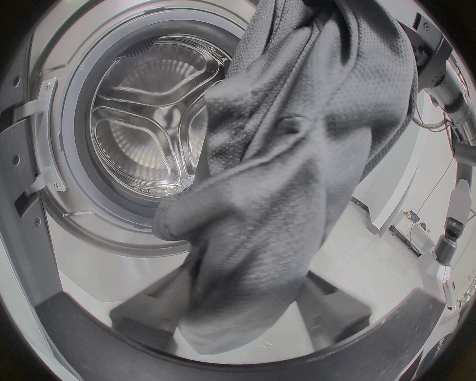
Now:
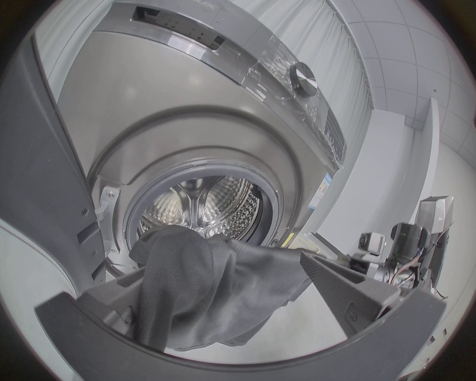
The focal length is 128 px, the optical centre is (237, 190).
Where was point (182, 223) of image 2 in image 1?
[169, 176]
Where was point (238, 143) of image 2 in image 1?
out of view
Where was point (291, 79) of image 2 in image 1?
out of view
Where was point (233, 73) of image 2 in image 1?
out of view
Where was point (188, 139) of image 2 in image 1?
out of view
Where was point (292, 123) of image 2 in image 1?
out of view
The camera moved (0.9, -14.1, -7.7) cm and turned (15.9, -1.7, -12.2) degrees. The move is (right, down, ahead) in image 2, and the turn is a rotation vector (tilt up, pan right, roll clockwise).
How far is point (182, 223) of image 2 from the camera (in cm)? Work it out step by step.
Match in image 1: (169, 176)
Lens distortion: too large to triangulate
Estimated depth ≈ 53.5 cm
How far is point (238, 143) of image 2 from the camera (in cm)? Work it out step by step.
Match in image 1: out of view, so can't triangulate
Estimated depth ≈ 18.4 cm
